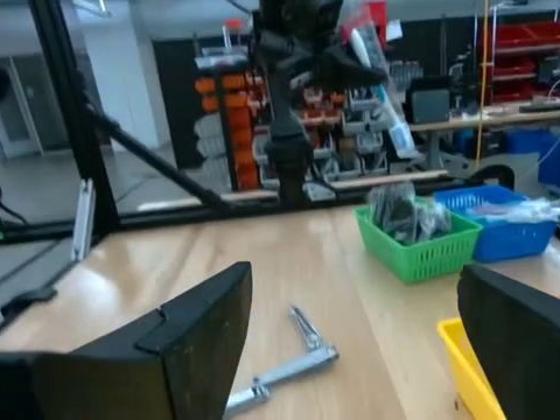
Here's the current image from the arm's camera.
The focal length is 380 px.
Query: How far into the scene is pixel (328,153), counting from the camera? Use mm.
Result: About 2291 mm.
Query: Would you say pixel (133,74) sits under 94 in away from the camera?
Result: No.
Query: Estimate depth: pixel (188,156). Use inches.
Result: About 170.8 in.
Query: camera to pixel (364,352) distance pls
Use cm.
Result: About 35.2 cm.
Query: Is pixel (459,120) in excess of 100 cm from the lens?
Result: Yes.
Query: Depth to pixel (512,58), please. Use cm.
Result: About 438.0 cm.
